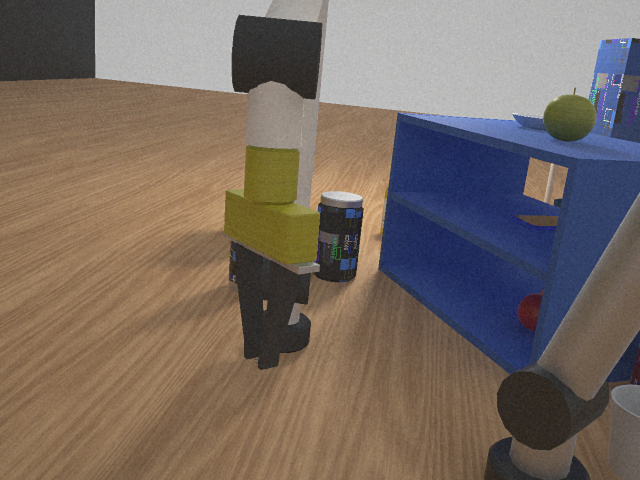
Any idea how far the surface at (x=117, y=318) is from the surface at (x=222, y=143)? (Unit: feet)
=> approximately 5.9 ft
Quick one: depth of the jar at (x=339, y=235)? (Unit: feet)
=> approximately 3.7 ft
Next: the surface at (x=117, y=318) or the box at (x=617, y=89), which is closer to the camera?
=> the surface at (x=117, y=318)
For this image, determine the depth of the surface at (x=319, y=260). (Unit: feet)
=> approximately 3.7 ft
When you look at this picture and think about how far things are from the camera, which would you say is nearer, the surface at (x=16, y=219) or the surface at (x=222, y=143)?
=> the surface at (x=16, y=219)
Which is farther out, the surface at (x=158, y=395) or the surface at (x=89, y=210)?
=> the surface at (x=89, y=210)
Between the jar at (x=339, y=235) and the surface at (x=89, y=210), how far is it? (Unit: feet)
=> approximately 2.2 ft
